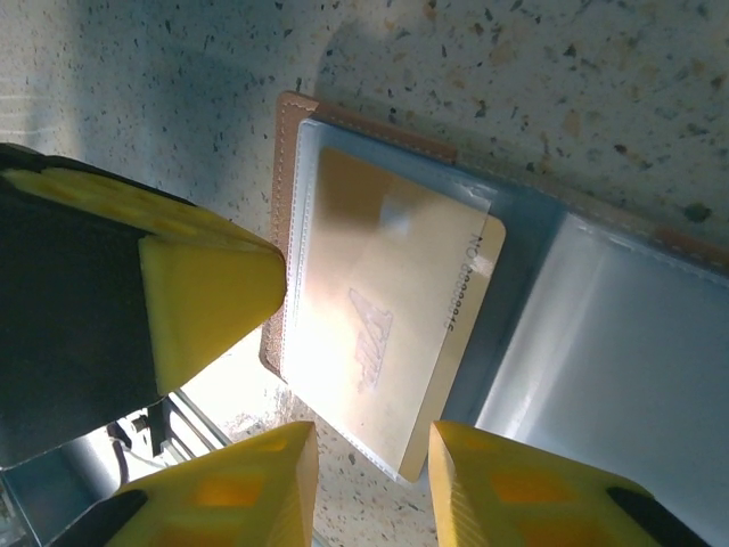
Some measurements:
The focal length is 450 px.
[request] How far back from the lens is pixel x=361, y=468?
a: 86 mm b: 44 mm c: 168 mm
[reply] c
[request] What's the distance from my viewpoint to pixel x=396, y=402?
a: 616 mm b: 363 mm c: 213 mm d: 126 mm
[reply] d
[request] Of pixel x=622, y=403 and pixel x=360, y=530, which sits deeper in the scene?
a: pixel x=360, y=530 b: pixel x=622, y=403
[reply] a
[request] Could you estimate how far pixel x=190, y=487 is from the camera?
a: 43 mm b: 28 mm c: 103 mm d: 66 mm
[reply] d
